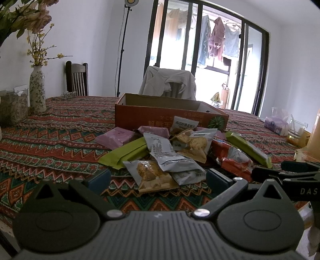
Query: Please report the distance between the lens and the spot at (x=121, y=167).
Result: 22.8 cm
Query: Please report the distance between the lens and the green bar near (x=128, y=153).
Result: 25.7 cm
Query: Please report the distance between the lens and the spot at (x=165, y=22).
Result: 192.9 cm
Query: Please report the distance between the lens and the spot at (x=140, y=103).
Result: 59.1 cm
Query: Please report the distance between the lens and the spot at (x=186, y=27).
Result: 190.6 cm
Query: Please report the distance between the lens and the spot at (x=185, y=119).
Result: 35.0 cm
